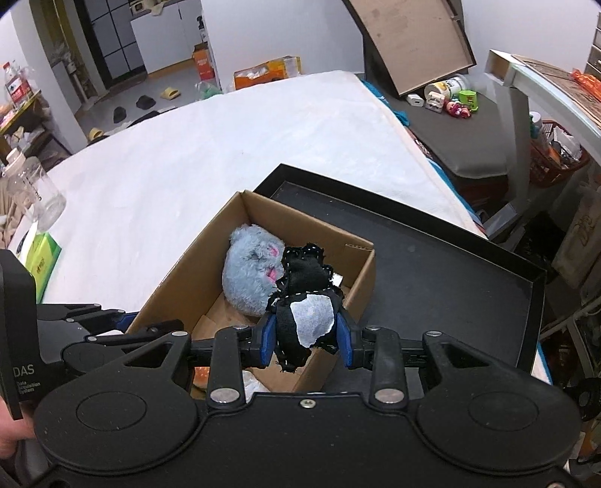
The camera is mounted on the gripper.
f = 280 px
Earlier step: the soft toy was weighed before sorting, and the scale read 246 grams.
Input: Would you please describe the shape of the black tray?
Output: The black tray is rectangular with a raised rim.
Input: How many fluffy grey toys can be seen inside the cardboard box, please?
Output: One
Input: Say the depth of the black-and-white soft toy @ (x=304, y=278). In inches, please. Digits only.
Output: 5.3
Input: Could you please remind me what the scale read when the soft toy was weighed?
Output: 246 grams
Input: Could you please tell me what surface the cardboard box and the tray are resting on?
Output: A table with a white cover
